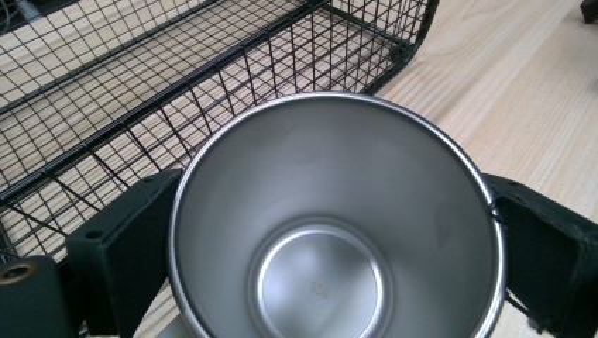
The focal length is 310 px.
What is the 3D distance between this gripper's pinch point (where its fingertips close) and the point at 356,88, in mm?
154

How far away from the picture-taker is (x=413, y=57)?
267mm

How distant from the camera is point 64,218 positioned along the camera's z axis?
0.626ft

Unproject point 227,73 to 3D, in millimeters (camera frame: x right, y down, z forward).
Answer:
(-61, -81, 259)

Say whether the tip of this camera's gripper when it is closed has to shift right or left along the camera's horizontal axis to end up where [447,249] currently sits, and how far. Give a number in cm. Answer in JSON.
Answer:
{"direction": "right", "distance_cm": 3.5}

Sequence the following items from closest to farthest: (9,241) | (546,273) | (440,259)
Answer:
(546,273)
(440,259)
(9,241)

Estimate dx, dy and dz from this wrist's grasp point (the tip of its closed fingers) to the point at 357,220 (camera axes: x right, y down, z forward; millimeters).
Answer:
(12, 12, 2)

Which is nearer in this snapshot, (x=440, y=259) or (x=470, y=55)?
(x=440, y=259)

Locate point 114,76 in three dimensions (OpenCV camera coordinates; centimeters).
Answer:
(-16.1, -8.1, 26.6)

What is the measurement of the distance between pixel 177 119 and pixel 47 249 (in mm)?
117

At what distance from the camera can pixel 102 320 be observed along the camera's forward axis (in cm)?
6.1

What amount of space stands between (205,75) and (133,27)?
25.6 cm

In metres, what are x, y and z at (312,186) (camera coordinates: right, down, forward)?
(0.005, 0.006, 0.113)

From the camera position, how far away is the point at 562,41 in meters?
0.27

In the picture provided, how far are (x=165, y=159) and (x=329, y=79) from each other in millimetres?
140

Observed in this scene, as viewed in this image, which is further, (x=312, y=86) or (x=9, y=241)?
(x=312, y=86)

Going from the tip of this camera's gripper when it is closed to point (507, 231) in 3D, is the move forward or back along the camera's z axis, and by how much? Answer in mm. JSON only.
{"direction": "back", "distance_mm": 36}

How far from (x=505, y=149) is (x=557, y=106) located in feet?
0.22

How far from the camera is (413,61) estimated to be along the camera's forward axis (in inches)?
10.40

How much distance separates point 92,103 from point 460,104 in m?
0.29

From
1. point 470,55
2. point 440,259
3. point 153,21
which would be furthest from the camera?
point 153,21

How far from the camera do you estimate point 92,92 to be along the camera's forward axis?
0.839 ft

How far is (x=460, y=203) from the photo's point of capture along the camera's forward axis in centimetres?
8.8

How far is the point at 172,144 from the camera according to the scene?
222 mm

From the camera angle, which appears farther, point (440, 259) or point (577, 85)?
point (577, 85)

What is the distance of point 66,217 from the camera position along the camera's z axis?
191mm

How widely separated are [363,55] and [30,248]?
0.899 feet
